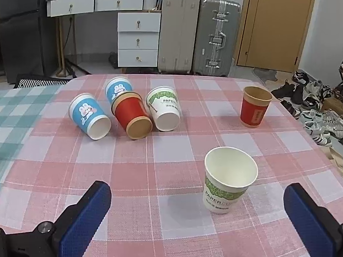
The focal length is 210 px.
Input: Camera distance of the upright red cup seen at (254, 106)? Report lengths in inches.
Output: Approximately 18.5 in.
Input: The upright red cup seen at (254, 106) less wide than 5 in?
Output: yes
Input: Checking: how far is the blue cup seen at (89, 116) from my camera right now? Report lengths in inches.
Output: 14.6 in.
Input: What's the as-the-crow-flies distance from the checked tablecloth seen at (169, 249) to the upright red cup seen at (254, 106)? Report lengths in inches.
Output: That's roughly 13.9 in.
